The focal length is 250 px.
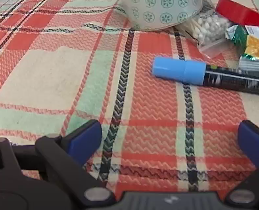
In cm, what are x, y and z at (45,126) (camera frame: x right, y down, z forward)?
(-5.8, 1.6, 16.1)

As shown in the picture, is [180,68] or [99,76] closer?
[180,68]

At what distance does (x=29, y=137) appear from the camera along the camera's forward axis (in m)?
0.154

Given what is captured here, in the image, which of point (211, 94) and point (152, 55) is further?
point (152, 55)

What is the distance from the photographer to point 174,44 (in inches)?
8.93

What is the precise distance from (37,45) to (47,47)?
0.013 metres

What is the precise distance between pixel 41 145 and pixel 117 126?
0.071 metres

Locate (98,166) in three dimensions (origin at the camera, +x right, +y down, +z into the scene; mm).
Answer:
(-18, 35, 138)

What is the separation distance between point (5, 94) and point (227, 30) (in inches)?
8.30

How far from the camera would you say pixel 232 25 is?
8.54 inches

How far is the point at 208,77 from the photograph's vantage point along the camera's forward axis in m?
0.173

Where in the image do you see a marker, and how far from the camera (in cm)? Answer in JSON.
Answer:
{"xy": [228, 80], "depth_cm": 17.0}

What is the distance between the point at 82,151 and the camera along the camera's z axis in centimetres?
11.6

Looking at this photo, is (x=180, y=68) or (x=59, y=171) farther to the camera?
(x=180, y=68)

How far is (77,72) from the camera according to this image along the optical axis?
0.664 feet

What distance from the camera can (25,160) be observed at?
92mm

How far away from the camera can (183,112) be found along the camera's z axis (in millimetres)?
164

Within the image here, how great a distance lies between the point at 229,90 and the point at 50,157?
0.469 feet
